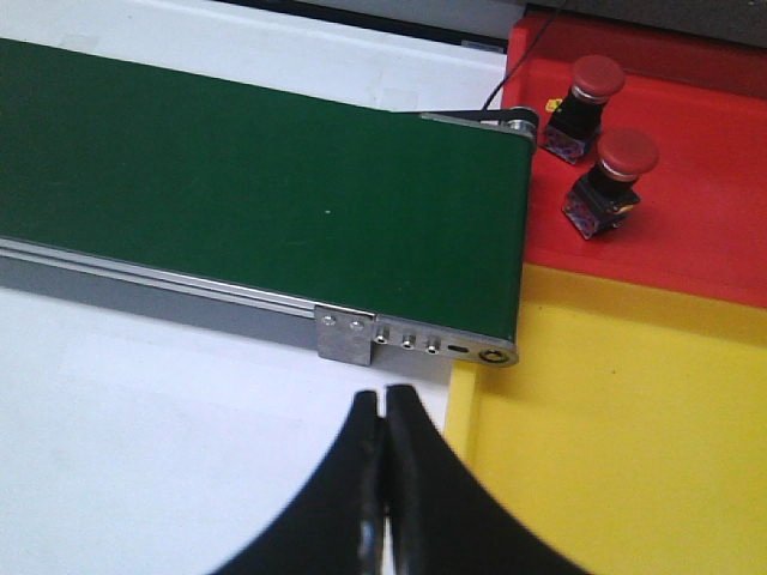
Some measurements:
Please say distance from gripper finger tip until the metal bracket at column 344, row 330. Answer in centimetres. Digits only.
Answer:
21.9
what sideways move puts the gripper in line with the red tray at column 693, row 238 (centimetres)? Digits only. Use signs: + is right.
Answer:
+22.6
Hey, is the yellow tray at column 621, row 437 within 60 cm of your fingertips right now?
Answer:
yep
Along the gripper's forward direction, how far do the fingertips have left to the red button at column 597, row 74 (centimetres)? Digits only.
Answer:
33.7
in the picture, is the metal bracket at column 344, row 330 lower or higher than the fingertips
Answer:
higher
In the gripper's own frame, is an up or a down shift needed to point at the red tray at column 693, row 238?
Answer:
down
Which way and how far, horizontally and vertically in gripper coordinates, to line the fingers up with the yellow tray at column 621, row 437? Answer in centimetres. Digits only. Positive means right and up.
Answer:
(+14.2, -14.8)
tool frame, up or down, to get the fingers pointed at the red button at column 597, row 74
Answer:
up
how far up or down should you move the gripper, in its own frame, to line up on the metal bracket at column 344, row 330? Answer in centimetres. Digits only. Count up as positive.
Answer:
-7.7
